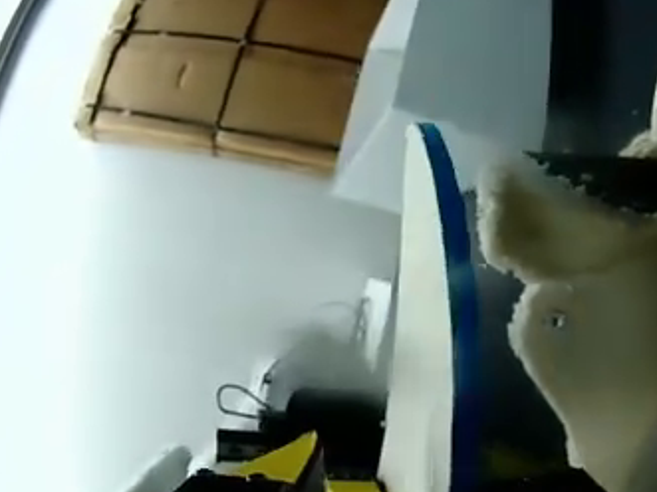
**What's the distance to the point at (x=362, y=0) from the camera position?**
140.6 centimeters.

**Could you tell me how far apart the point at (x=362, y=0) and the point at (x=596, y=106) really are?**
141.6 centimeters.

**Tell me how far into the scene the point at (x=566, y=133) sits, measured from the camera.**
29.5 centimeters.

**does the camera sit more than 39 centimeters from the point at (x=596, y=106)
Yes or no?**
No.

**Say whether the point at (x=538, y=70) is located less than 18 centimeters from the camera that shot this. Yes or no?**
No.

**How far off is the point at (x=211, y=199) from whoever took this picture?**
146.4 centimeters.

